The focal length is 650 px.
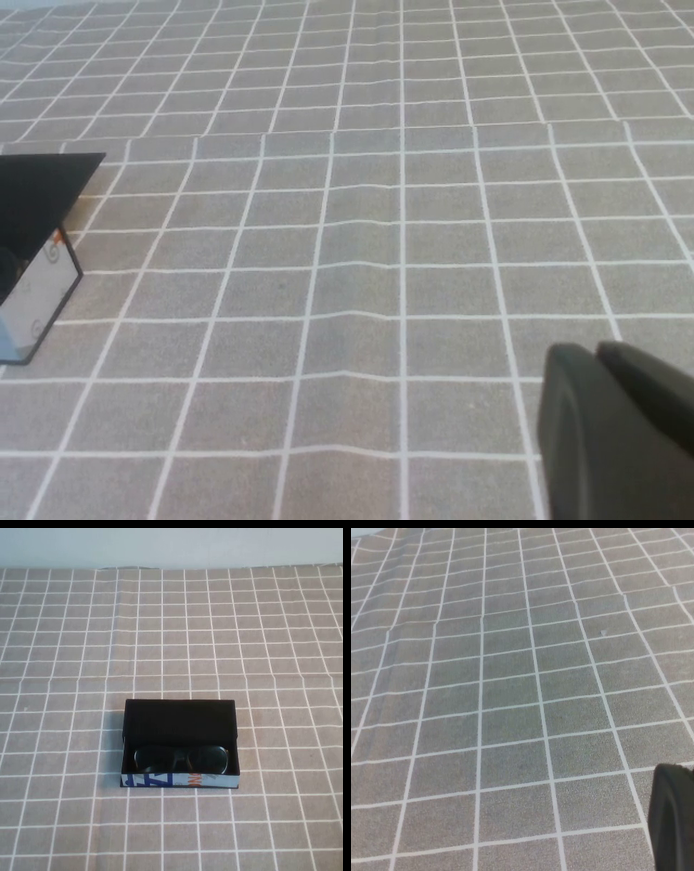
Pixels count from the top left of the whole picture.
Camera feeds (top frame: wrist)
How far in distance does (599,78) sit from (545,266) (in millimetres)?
259

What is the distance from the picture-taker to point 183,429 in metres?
0.284

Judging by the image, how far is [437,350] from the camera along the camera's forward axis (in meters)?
0.312

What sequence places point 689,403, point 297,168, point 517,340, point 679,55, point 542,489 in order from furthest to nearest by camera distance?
point 679,55 → point 297,168 → point 517,340 → point 542,489 → point 689,403

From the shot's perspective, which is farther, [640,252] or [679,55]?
[679,55]

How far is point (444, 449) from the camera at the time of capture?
26.8 cm

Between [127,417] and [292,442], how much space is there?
7.7 cm

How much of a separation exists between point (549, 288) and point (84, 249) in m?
0.266

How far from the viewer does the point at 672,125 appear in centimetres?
47.3

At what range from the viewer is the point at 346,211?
0.408m

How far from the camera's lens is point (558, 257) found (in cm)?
36.2

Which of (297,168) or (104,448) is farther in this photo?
(297,168)

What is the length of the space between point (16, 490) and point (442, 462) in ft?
0.564

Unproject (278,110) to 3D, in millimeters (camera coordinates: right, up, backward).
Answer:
(-48, 126, -528)

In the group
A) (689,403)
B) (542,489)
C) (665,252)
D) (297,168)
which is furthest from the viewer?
(297,168)

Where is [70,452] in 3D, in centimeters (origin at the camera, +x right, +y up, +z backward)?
(-11.3, -7.9, -27.9)

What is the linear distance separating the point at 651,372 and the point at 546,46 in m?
0.565

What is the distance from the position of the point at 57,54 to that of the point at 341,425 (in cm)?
55.0

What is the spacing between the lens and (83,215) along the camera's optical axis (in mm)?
420

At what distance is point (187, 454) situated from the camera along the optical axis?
27.4cm

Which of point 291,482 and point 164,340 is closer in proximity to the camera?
point 291,482

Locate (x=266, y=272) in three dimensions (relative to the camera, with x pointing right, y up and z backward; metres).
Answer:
(-0.040, -0.003, -0.364)

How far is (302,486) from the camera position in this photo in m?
0.258
